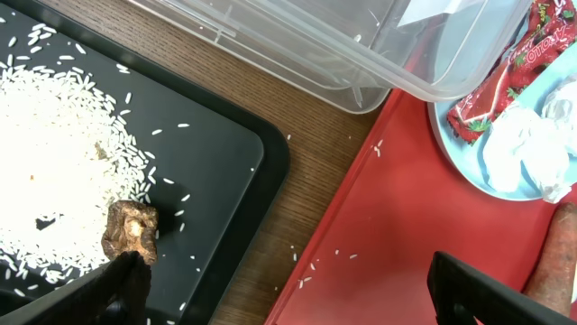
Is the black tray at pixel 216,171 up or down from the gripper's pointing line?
For pointing at the black tray at pixel 216,171, the required vertical shift in the gripper frame is down.

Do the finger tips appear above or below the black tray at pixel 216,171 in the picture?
The finger tips appear below the black tray at pixel 216,171 in the picture.

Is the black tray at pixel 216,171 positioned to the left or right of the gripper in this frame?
In the photo, the black tray at pixel 216,171 is found to the left of the gripper.

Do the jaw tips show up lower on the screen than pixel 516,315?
No.

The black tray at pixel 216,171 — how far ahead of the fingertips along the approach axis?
Depth-wise, along the approach, the black tray at pixel 216,171 lies in front of the fingers by 10.6 centimeters.

